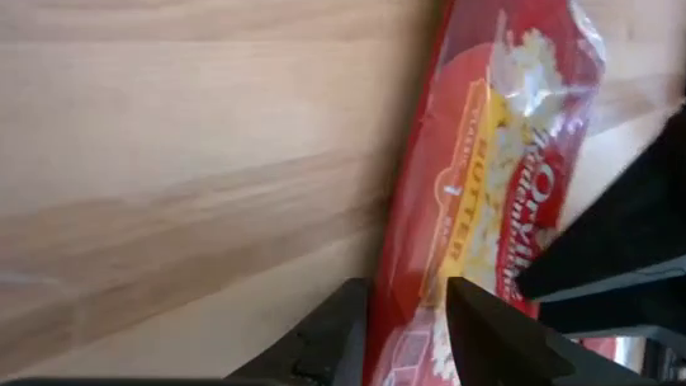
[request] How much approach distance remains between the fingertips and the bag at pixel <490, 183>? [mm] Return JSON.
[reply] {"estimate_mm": 20}
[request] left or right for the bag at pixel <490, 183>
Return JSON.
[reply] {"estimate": "right"}
